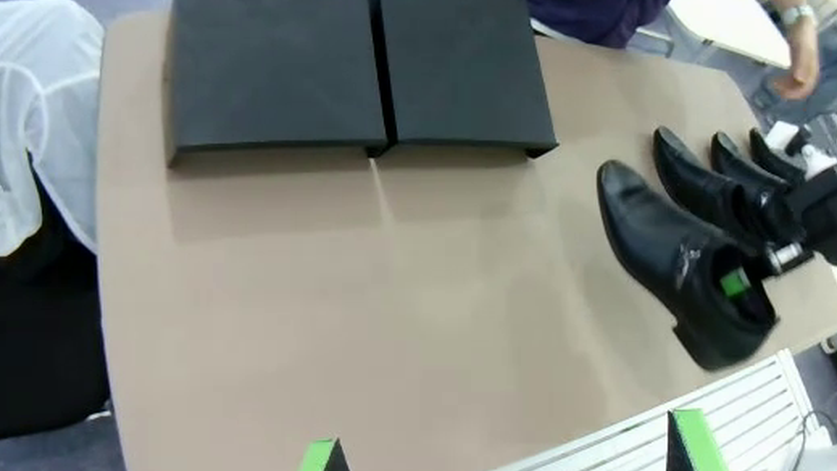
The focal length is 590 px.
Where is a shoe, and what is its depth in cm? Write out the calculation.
Pixel: (674, 254)
Opposite edges: (643, 285), (718, 229)
Size in the image = sqrt((718 - 643)^2 + (285 - 229)^2) = 94 px
Physical size: about 10.0 cm
Distance = focal length * physical size / size in the image = 590 * 10.0 / 94 = 62.8 cm
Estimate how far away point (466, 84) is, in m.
0.648
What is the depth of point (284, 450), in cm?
46.6
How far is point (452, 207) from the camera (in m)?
0.665
